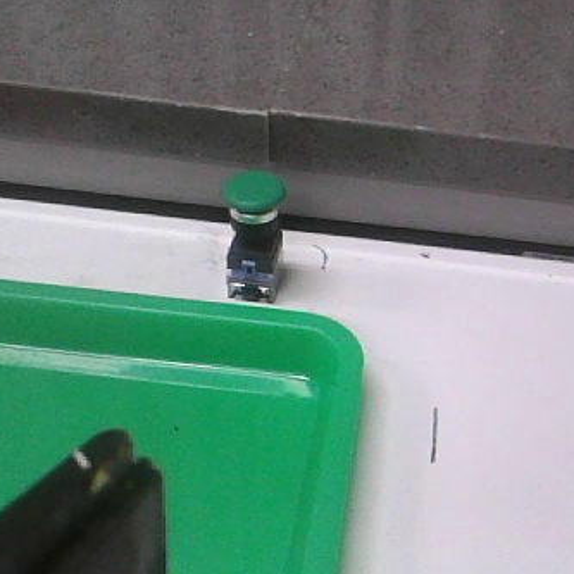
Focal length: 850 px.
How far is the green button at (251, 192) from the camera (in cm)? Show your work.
Real span ≈ 3.6 cm
Endpoints: (223, 192), (285, 192)
Span in pixels = 285 − 223 = 62 px
Depth = focal length × real span / span in pixels = 850 × 3.6 / 62 = 49.4 cm
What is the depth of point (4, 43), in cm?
57.9
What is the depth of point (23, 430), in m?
0.439
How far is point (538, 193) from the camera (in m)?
0.553
